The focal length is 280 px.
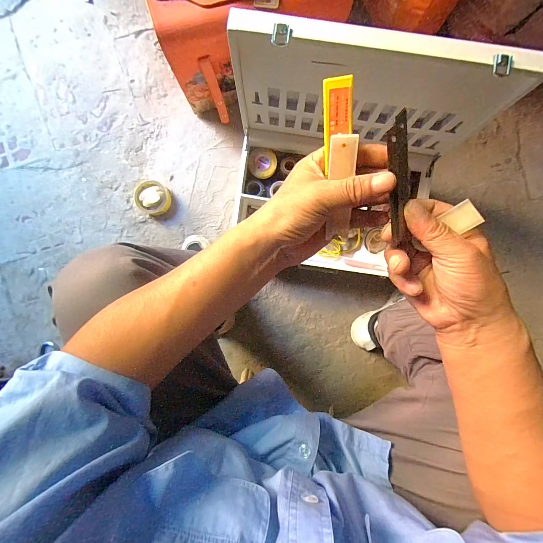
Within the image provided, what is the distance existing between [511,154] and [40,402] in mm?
1144

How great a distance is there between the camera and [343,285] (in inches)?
33.27

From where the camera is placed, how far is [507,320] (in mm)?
239

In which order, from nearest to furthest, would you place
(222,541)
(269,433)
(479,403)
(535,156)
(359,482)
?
(222,541), (479,403), (359,482), (269,433), (535,156)

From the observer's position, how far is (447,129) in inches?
22.16

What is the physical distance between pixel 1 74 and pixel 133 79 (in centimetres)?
48.5

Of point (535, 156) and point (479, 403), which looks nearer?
point (479, 403)

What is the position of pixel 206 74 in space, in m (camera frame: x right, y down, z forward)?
(-0.153, -0.463, 0.662)

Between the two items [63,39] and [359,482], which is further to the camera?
[63,39]

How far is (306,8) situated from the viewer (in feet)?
1.82

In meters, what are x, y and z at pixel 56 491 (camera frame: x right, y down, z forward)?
(-0.128, 0.132, 0.169)

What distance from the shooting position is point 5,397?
225 millimetres

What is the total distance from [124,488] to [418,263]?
315 millimetres

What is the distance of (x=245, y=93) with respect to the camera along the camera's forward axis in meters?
0.56

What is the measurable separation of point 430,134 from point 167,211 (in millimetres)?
712

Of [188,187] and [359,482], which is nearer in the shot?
[359,482]

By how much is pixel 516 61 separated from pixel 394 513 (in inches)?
23.31

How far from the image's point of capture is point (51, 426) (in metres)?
0.20

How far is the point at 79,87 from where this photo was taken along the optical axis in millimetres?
890

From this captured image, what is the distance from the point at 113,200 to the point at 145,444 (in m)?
0.85

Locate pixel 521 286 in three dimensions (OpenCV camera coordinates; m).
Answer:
(0.761, 0.047, 0.857)

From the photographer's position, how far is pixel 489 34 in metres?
0.72

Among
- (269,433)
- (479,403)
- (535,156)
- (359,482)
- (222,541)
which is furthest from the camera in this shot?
(535,156)
